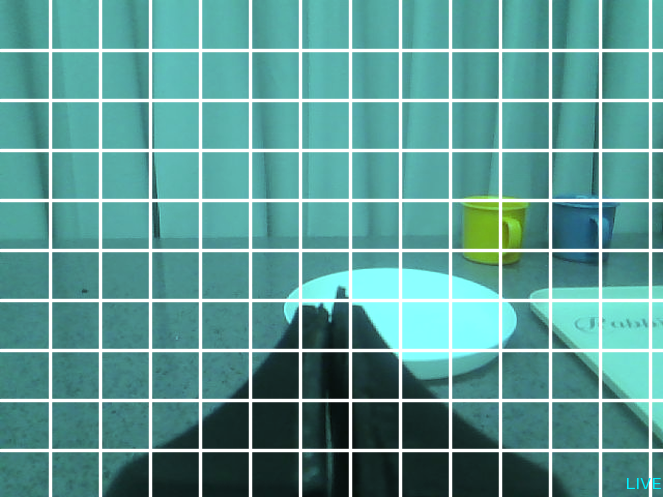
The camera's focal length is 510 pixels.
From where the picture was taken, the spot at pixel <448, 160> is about 702 mm away.
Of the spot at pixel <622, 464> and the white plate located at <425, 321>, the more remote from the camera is the white plate located at <425, 321>.
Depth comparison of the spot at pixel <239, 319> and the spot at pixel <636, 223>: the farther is the spot at pixel <636, 223>.
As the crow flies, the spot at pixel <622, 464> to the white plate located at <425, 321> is 193 mm.
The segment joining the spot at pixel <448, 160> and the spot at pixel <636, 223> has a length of 285 mm.
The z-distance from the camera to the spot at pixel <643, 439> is 280 mm.
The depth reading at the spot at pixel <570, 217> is 587 mm.
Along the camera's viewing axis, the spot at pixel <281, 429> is 64 mm out.
